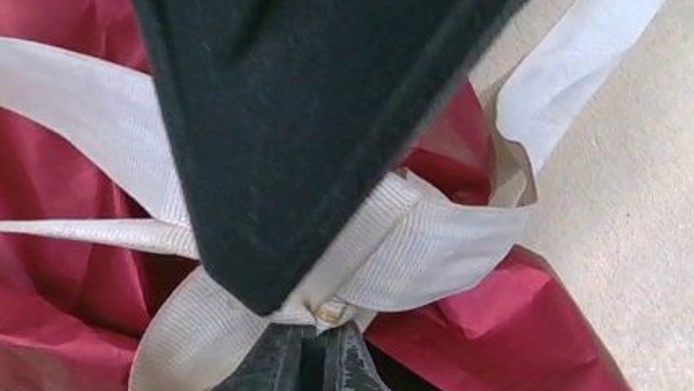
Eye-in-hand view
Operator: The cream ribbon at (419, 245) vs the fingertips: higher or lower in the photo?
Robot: Higher
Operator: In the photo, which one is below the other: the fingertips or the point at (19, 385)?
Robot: The point at (19, 385)
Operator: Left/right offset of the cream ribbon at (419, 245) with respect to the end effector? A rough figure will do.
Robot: Right: 0.02 m
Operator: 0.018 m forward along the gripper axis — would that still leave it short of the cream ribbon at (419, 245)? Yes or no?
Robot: No
